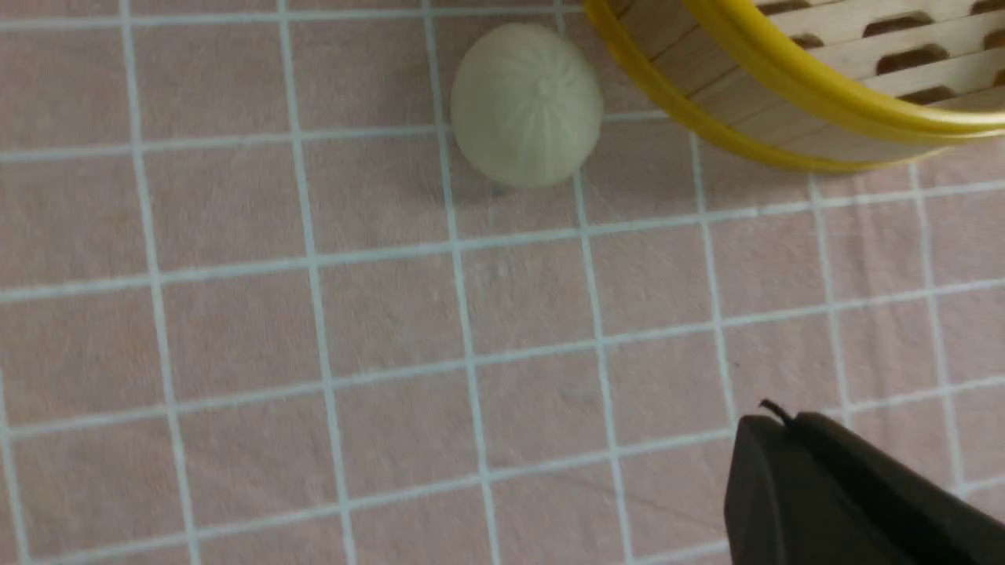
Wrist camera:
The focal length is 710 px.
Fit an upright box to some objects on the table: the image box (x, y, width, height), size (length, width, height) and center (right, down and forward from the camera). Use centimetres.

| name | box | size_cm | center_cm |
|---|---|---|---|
| pale green round object | [451, 24, 153, 164] | [5.1, 4.8, 3.1] | [0.7, -5.7, 24.1] |

